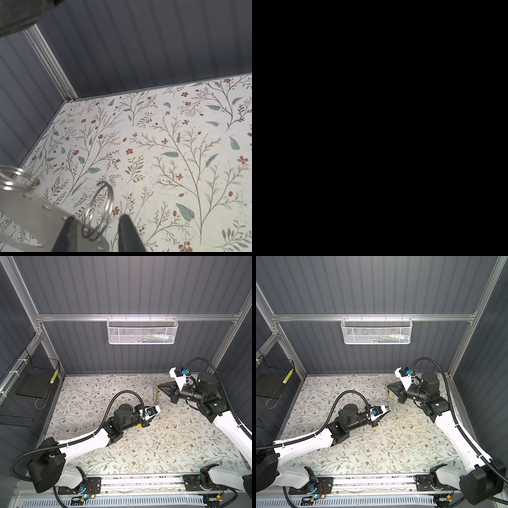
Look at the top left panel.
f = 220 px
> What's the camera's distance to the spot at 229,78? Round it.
It's 21 inches away.
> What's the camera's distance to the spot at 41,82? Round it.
It's 29 inches away.
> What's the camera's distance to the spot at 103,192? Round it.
It's 18 inches away.
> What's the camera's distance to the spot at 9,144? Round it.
It's 24 inches away.
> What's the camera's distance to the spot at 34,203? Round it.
It's 4 inches away.
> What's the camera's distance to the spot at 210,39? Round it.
It's 22 inches away.
